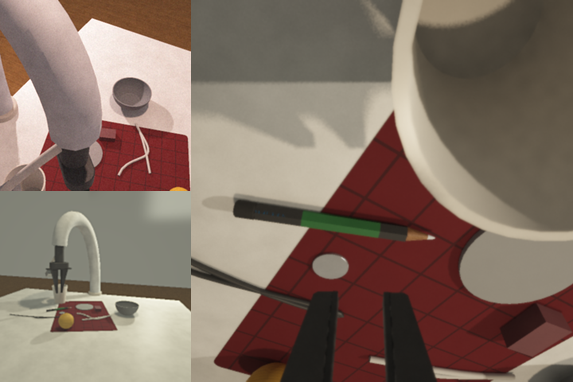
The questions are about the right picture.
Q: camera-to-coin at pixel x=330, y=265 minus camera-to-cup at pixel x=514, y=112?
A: The coin at pixel x=330, y=265 is farther by 10 centimetres.
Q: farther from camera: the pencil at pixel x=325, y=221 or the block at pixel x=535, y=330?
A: That would be the block.
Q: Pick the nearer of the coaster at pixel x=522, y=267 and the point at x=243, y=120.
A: It looks like the point at x=243, y=120 is nearer.
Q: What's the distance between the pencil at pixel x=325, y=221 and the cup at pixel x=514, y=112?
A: Straight line: 12 centimetres.
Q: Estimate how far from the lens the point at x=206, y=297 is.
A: 24 centimetres from the camera.
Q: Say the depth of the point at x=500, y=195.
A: About 9 centimetres from the camera.
